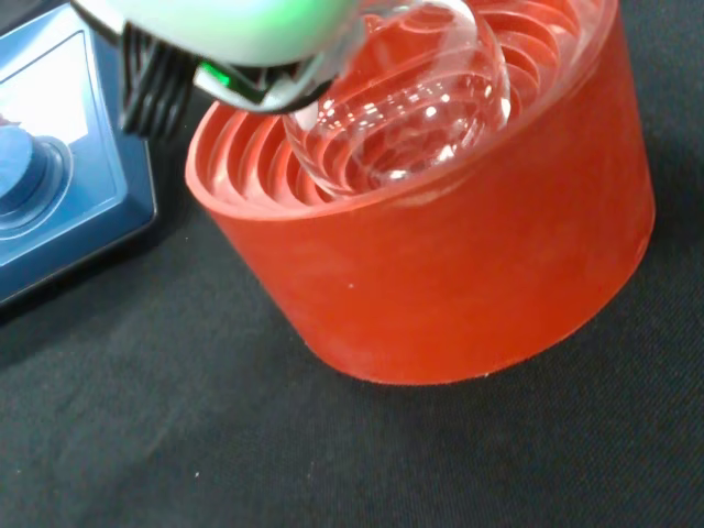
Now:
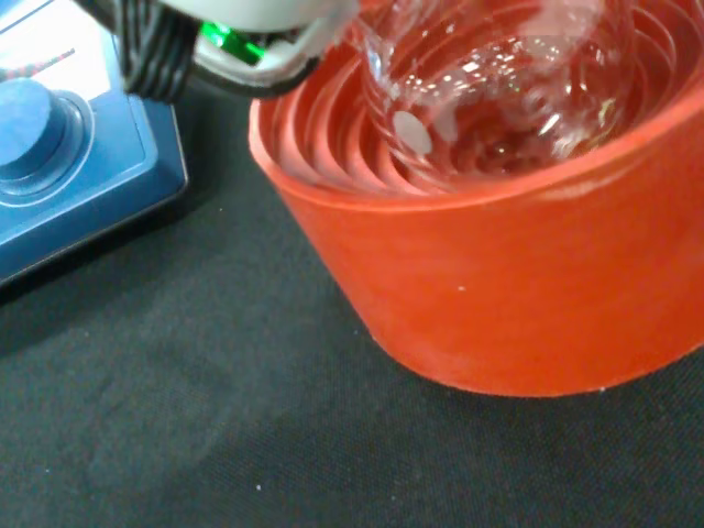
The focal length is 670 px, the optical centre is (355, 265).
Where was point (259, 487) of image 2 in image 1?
[197, 474]
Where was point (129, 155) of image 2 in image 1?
[101, 191]
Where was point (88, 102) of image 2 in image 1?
[68, 146]
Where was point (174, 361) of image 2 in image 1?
[134, 372]
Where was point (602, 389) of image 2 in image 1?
[486, 375]
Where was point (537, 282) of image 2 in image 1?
[409, 277]
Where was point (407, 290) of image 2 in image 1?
[311, 290]
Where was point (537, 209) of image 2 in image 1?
[394, 214]
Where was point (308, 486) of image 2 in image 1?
[239, 471]
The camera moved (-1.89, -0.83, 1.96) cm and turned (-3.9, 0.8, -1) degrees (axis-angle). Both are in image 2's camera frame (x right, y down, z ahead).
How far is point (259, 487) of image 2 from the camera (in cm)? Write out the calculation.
In image 1: (197, 474)
Lens distortion: small
Without the rotation = (197, 474) rotated by (3.9, -0.8, 1) degrees = (187, 423)
Parallax in x = 187 − 259 = -72 px
Pixels from centre = 187 − 355 = -168 px
Depth = (focal length × move right − pixels from centre × move ahead) ÷ parallax = (670 × (-1.89) − (-168) × 1.96) ÷ (-72) = (-1266.3 − (-329.28)) ÷ (-72) = -937.02 ÷ (-72) = 13.0 cm
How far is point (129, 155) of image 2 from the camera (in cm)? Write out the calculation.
In image 1: (101, 191)
Lens distortion: small
Without the rotation = (101, 191) rotated by (3.9, -0.8, 1) degrees = (89, 139)
Parallax in x = 89 − 129 = -40 px
Pixels from centre = 89 − 355 = -266 px
Depth = (focal length × move right − pixels from centre × move ahead) ÷ parallax = (670 × (-1.89) − (-266) × 1.96) ÷ (-40) = (-1266.3 − (-521.36)) ÷ (-40) = -744.94 ÷ (-40) = 18.6 cm
